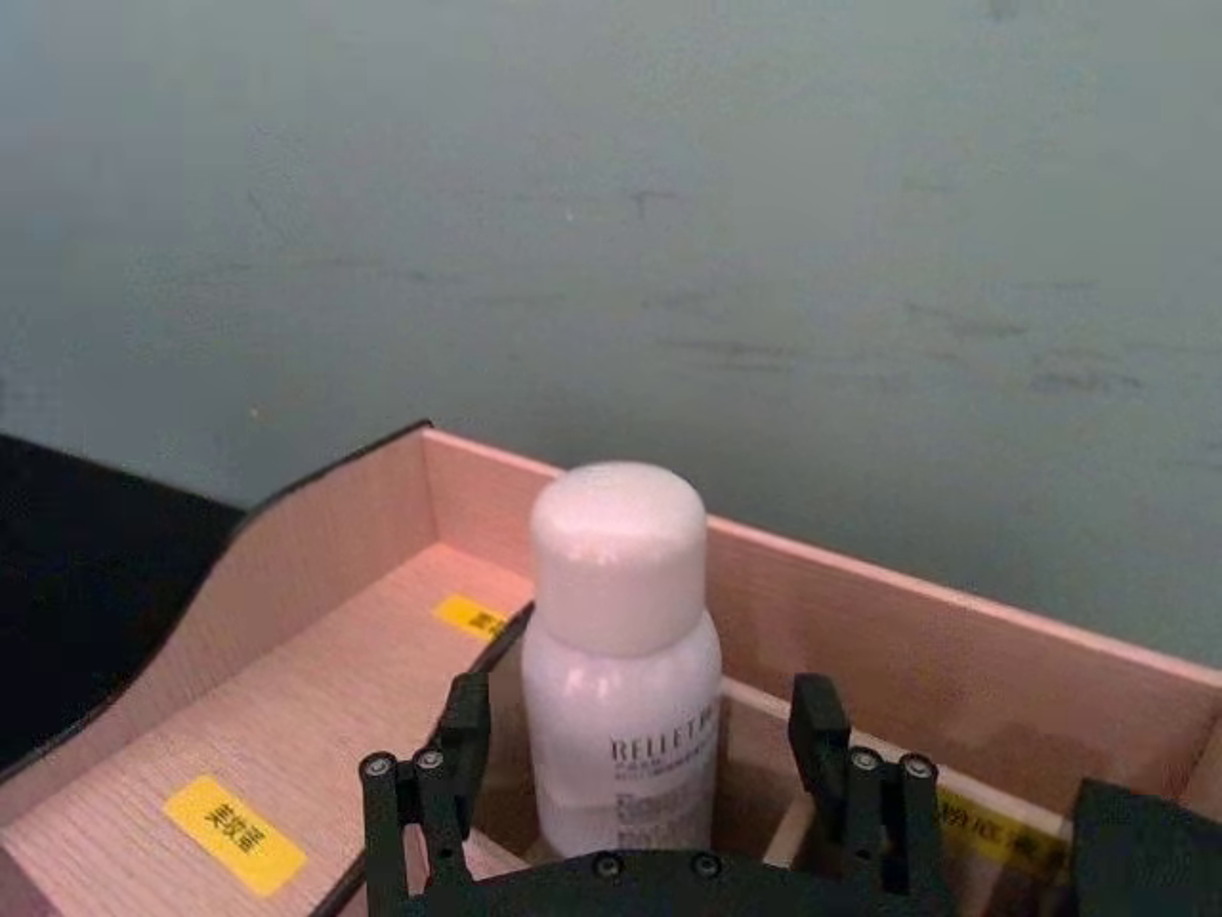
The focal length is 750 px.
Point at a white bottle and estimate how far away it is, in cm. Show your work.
Location: (621, 650)
Edge pixels: (524, 664), (718, 650)
Apparent size = sqrt((718 - 524)**2 + (664 - 650)**2) = 195 px
Actual size ~ 4.1 cm
Distance = focal length * actual size / apparent size = 750 * 4.1 / 195 = 15.8 cm
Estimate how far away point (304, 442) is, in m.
0.465
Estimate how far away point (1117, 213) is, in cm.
22.9
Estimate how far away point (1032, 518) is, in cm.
28.4
